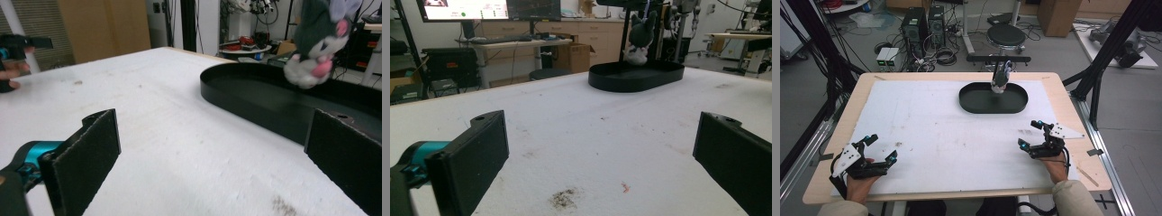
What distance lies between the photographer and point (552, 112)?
31.9 cm

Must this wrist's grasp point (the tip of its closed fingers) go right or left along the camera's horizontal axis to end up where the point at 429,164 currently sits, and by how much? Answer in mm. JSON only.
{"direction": "left", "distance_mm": 51}

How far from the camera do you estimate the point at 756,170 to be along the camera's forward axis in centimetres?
6.3

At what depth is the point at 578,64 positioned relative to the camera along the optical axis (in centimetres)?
237.8

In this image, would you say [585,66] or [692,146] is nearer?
[692,146]

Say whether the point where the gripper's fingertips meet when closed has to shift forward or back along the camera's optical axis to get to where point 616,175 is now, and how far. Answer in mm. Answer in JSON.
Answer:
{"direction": "forward", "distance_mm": 77}

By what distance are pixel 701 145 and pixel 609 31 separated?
328.0 cm

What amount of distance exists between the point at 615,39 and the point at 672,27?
3.642 ft

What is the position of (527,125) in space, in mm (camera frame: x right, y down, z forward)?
(-77, 25, 280)

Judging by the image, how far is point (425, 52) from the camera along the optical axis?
2.163m

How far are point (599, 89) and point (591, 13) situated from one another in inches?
122.33

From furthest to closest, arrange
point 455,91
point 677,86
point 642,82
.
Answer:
point 455,91 > point 677,86 > point 642,82

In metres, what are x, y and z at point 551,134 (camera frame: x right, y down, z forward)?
(-0.039, 0.035, 0.258)

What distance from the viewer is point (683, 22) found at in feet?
10.440

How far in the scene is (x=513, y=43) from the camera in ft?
4.703

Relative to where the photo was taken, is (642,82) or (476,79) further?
(476,79)

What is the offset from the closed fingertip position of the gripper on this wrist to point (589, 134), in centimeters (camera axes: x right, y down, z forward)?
(0.2, 2.7, 14.5)

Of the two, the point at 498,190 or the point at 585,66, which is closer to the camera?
the point at 498,190

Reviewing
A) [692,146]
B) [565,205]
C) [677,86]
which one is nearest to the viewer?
[565,205]

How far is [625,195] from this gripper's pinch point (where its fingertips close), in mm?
91

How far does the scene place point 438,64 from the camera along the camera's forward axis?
2.226 meters

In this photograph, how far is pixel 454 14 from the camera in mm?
1372

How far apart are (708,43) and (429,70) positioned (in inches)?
194.72

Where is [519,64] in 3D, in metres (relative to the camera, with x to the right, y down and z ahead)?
(-0.623, -0.448, 1.999)

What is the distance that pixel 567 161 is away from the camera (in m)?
0.208

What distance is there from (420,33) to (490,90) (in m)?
2.728

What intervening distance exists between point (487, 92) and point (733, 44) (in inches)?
188.18
